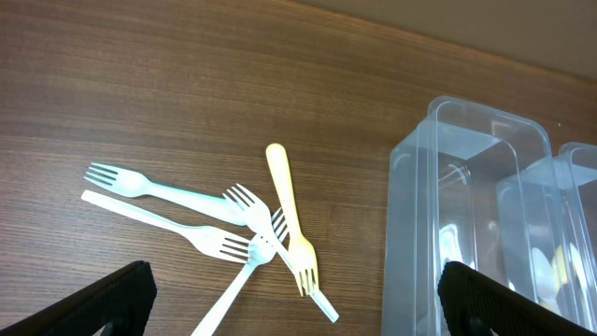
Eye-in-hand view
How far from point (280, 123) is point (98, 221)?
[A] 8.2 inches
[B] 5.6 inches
A

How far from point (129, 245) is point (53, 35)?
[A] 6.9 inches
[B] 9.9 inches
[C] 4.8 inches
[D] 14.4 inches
B

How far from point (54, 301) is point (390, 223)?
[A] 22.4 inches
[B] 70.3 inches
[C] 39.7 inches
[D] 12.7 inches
D

